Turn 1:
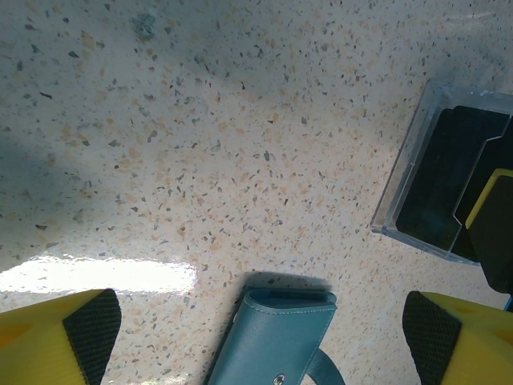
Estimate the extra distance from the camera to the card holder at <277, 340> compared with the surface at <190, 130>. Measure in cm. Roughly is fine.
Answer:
~5 cm
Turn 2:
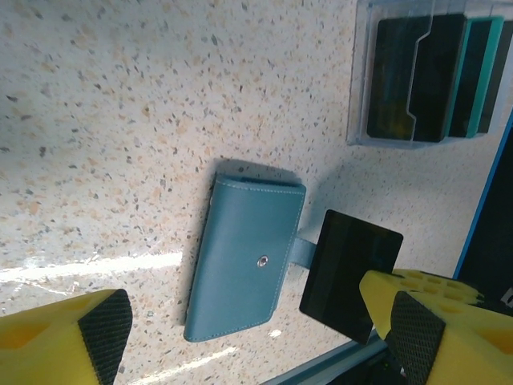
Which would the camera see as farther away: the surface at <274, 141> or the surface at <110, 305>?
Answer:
The surface at <274, 141>
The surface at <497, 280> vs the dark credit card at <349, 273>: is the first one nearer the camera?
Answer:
No
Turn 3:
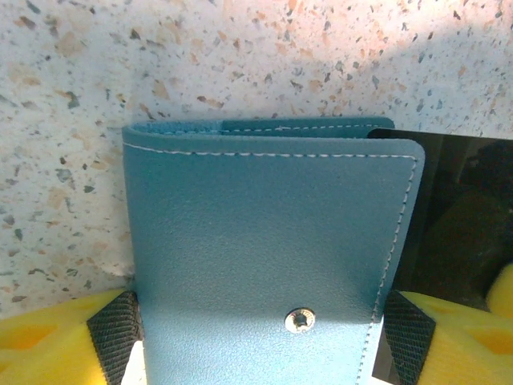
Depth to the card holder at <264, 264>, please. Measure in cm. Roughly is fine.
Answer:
~8 cm
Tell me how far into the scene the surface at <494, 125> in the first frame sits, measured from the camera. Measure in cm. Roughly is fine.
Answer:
~19 cm
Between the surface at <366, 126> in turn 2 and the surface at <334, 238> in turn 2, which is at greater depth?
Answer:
The surface at <366, 126> in turn 2
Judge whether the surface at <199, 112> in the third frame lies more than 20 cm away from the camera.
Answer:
No
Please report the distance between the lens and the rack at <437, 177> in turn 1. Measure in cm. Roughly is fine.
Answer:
~21 cm
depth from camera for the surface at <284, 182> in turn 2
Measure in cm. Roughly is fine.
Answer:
~22 cm
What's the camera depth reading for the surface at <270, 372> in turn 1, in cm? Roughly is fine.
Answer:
~18 cm
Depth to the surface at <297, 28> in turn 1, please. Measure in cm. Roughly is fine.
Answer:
~14 cm
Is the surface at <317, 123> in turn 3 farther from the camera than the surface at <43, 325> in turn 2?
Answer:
Yes
